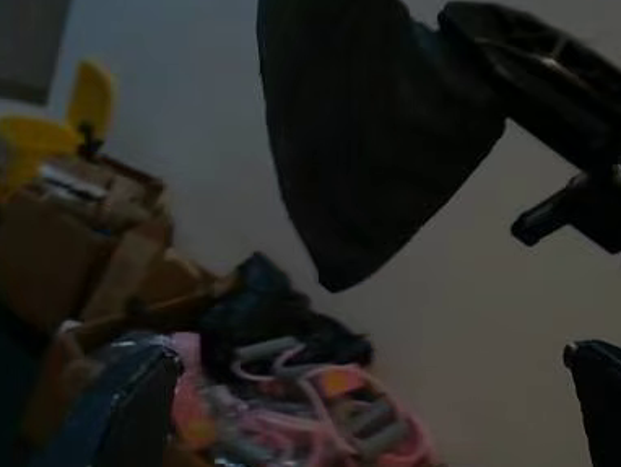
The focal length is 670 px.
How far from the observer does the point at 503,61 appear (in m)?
0.21

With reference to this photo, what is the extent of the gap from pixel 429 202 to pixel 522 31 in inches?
2.45

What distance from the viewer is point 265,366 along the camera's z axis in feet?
3.03

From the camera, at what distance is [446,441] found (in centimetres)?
95.8

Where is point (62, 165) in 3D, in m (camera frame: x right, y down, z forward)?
(-0.471, -0.129, 1.270)

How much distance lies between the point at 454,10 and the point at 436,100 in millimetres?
33

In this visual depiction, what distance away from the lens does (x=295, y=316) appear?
39.96 inches

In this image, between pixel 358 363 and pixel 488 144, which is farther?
pixel 358 363

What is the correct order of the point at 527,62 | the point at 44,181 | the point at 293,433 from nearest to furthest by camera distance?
1. the point at 527,62
2. the point at 293,433
3. the point at 44,181

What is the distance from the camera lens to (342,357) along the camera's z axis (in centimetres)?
101.2

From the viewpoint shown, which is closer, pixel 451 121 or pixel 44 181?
pixel 451 121

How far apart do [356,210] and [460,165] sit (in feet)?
0.12

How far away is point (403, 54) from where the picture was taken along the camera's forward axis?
21.1 centimetres

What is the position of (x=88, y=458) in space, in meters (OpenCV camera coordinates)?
(-0.024, 0.025, 0.071)

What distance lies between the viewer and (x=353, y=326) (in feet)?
3.55

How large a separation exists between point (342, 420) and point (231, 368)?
0.575 ft

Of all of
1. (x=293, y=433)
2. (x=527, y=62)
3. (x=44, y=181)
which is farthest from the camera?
(x=44, y=181)

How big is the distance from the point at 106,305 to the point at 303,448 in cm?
50.3

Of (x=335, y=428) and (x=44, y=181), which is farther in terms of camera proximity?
(x=44, y=181)

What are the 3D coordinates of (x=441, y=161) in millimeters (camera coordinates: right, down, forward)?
(43, -23, 218)

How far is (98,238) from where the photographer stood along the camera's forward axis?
1179mm

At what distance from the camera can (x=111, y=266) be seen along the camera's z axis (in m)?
1.17

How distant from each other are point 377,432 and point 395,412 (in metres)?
0.05
